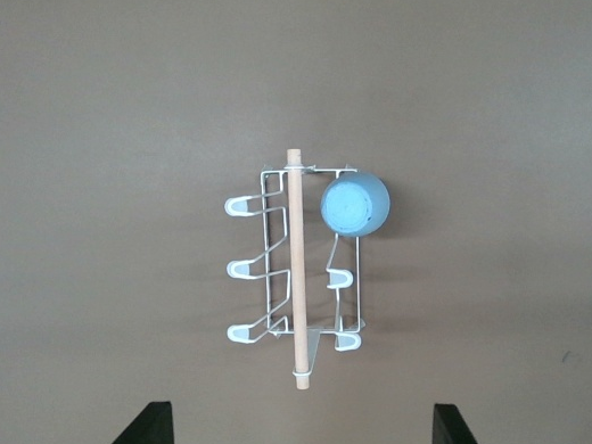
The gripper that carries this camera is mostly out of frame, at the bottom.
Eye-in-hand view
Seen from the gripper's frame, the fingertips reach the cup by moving 3.6 centimeters to the right, 9.5 centimeters up and 29.4 centimeters forward.
